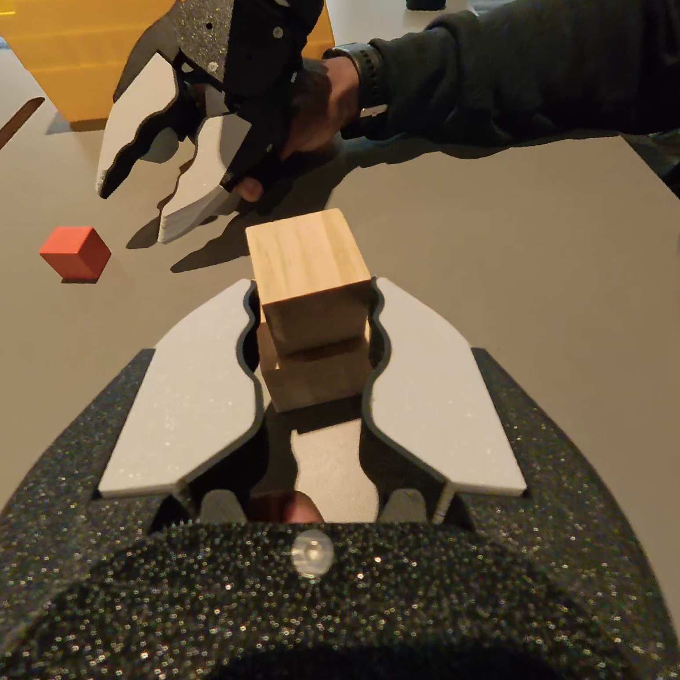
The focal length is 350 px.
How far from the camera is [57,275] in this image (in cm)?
23.2

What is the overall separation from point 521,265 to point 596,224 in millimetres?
75

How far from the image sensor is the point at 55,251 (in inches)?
8.25

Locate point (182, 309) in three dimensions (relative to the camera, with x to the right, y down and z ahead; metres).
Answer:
(-0.102, -0.022, 0.220)

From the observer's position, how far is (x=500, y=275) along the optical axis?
238 mm

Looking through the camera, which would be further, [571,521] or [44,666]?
[571,521]

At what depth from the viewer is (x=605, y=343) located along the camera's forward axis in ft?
0.700

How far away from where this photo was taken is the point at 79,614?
0.146 feet

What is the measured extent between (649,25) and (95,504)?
43.6 centimetres

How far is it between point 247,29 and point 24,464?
0.260 metres

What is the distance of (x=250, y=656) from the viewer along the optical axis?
0.044 m

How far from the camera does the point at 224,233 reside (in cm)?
25.5

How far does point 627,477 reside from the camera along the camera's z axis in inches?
7.00

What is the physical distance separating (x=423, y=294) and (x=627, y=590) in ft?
0.608

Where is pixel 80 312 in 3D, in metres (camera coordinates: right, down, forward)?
(-0.169, -0.020, 0.217)

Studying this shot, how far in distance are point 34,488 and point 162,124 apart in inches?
8.94

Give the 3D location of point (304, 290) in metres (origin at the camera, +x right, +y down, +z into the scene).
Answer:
(-0.013, -0.018, 0.117)

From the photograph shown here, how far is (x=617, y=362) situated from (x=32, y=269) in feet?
1.237

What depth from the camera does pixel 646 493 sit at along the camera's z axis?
0.175 metres
